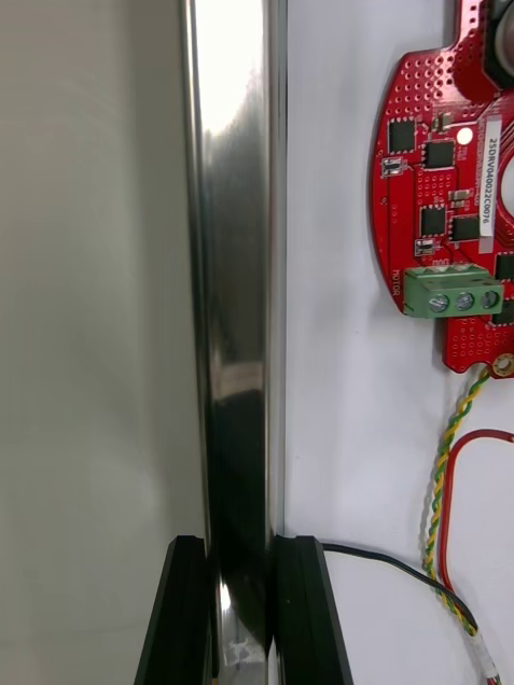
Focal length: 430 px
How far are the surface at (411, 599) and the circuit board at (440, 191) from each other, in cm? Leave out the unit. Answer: 13
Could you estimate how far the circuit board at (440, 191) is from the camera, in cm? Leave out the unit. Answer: 10
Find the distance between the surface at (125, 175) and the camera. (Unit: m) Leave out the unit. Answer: 0.09
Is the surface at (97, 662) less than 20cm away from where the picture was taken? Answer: yes
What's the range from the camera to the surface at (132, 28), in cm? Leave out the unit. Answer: 8
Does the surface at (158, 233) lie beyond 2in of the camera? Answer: yes
